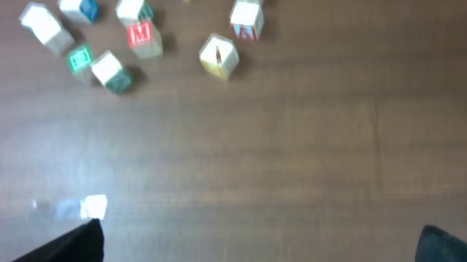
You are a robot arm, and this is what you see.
If the photo were cut vertically halfway between the baseball-marked cube located at 112,73 and the ball-marked cube located at 246,17, would the ball-marked cube located at 246,17 be on the right or left piece? right
If a laser dot intended for the baseball-marked cube located at 112,73 fell on the ball-marked cube located at 246,17, would the dot be off to the right or left of where it should be? right
